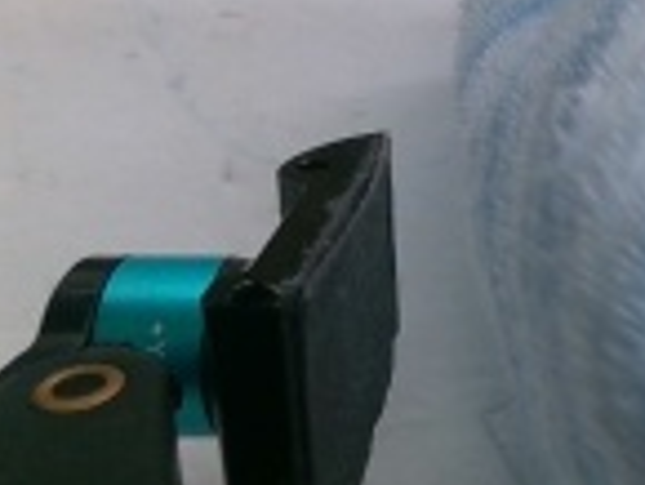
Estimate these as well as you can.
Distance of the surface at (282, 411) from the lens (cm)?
7.7 cm
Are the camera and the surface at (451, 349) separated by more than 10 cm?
yes
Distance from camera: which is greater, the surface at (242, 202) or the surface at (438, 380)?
the surface at (242, 202)
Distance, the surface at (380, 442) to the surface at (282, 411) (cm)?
7.7 cm
